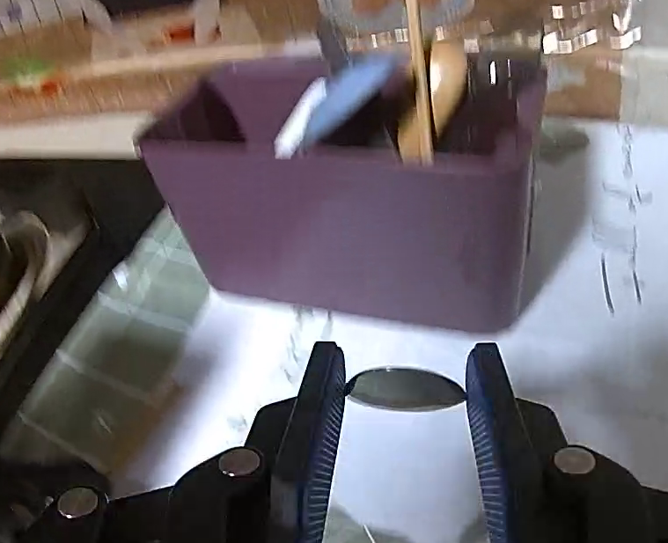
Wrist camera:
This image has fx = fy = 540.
Q1. From this vantage point, how far off is the spot at [169, 452], in cm? Tell me briefly.
A1. About 25.8 centimetres from the camera.

Q2. camera to the spot at [167, 523] distance pls
I need it in cm. Tell me briefly.
A2. The spot at [167, 523] sits about 7.1 centimetres away.

Q3. How far from the spot at [167, 523] is the spot at [204, 315], in cm? Tell me briefly.
A3. ~24.8 centimetres

Q4. As seen in the photo, which lies farther from the camera: the spot at [599, 124] or the spot at [285, 245]? Tell me briefly.
A4. It would be the spot at [599, 124].

Q5. Tell me which of the spot at [178, 377] and the spot at [59, 142] is more distant from the lens. Tell me briefly.
A5. the spot at [59, 142]

Q6. How long would a straight line from the spot at [599, 124] to the spot at [169, 452] be, in cm? Tell me briefly.
A6. Estimated: 35.0 centimetres.

Q7. What depth does the camera see the spot at [204, 315] at, in cm? Tell me briefly.
A7. It's 31.4 centimetres away.

Q8. So how far is the spot at [59, 142] from the spot at [178, 377], in cm? Tell me briefly.
A8. They're about 38.0 centimetres apart.

